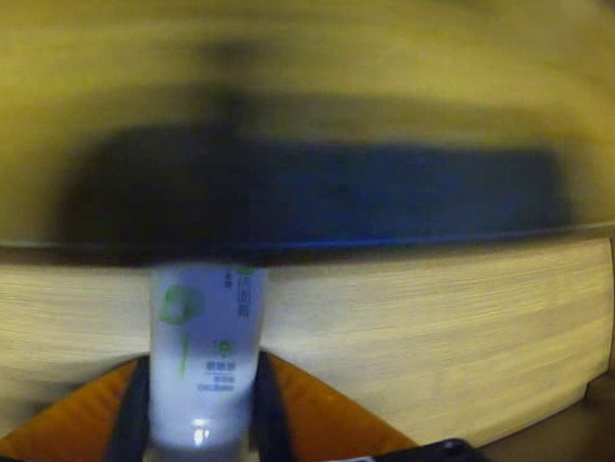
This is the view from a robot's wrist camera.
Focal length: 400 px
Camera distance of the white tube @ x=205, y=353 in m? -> 0.106 m.
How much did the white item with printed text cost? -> Can't tell from the photo.
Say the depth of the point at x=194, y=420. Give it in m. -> 0.104 m.
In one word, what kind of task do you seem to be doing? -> Manipulation
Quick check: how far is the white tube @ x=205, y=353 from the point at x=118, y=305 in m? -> 0.036 m.
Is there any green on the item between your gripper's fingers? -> Yes, there is.
